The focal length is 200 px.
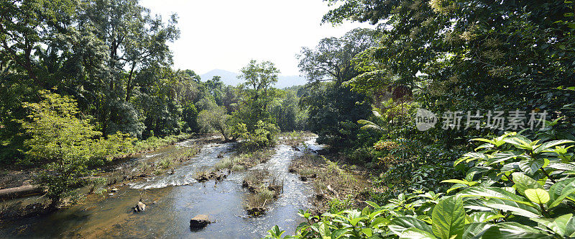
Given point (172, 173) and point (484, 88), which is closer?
point (484, 88)

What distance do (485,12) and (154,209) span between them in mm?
9674

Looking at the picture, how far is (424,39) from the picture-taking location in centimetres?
431

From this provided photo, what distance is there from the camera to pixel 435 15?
4.14 meters

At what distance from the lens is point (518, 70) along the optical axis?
254 cm

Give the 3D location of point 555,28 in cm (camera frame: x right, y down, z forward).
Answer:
(315, -107, 239)

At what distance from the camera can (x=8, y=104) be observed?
1048cm

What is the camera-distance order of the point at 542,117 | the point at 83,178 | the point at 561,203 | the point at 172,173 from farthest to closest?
the point at 172,173 → the point at 83,178 → the point at 542,117 → the point at 561,203

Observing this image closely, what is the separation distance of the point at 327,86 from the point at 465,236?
56.5 ft

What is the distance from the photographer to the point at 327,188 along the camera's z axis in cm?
819

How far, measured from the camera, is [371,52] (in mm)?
6180

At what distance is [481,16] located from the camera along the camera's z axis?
3.04 meters

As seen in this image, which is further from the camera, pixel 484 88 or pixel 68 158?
pixel 68 158

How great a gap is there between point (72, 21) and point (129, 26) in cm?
318

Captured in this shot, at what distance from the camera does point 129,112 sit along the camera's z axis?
15.2 meters

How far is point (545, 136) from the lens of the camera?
158 centimetres

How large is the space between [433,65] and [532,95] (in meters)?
2.08

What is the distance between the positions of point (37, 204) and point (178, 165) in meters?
5.88

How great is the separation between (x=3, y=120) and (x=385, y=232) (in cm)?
1955

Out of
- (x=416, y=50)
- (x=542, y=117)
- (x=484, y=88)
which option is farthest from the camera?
(x=416, y=50)

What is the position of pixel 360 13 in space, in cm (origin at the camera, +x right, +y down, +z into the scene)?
(239, -347, 665)

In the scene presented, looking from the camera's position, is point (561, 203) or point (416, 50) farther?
point (416, 50)

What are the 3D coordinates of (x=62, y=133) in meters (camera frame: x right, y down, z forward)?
(-7.33, 0.46, 6.60)
